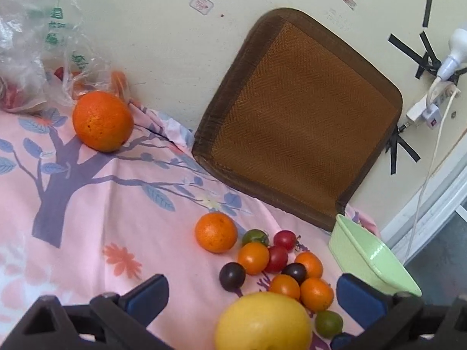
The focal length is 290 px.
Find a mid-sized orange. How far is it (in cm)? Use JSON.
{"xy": [215, 232], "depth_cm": 26.1}
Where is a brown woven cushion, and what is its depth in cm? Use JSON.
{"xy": [299, 109], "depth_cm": 49.8}
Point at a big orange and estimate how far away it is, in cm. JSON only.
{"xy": [103, 120], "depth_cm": 25.4}
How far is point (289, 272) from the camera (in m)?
0.298
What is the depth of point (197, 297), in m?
0.215
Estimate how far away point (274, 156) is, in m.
0.539
